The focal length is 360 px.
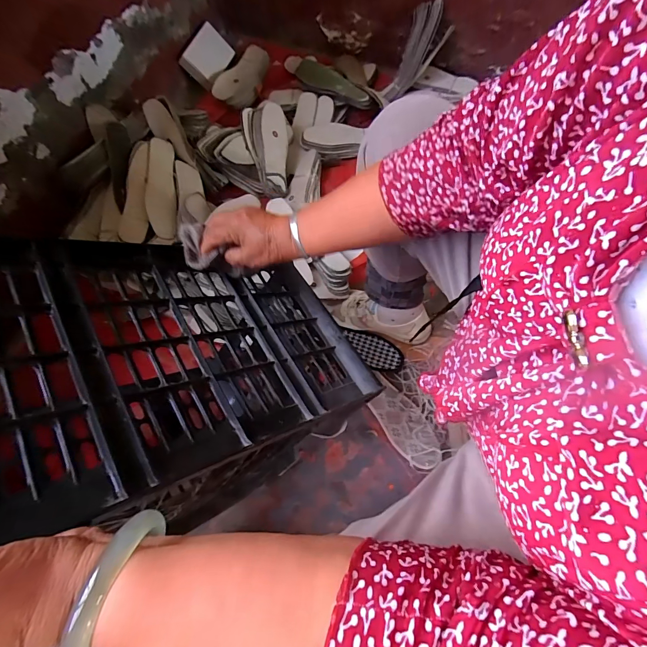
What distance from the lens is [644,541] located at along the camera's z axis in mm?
134

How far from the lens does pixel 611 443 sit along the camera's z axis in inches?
5.81

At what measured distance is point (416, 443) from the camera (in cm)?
70.5

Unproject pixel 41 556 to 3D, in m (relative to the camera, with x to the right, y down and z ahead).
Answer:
(-0.143, 0.118, 0.182)

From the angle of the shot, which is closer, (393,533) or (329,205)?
(393,533)

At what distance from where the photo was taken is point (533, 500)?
0.191 meters

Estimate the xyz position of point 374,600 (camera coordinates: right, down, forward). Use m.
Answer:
(0.026, 0.140, 0.183)

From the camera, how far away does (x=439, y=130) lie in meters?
0.309

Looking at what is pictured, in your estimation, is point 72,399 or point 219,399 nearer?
point 72,399

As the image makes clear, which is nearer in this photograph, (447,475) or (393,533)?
(393,533)

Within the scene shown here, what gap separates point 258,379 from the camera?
40.2 cm

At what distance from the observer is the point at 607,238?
6.17 inches

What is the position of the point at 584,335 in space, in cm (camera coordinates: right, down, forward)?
(11.8, 0.5, 16.3)

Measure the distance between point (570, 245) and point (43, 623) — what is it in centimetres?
31.6

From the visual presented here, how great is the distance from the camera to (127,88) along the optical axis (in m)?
0.909

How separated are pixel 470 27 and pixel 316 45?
49.3 centimetres

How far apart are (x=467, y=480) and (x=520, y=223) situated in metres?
0.256

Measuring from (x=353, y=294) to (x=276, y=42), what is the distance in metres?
0.985

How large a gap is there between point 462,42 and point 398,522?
1157 mm

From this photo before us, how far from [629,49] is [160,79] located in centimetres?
117.5

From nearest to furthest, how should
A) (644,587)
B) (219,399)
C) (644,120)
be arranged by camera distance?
(644,587) → (644,120) → (219,399)

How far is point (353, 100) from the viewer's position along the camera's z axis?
0.968 m

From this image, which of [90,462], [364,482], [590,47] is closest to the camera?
[590,47]
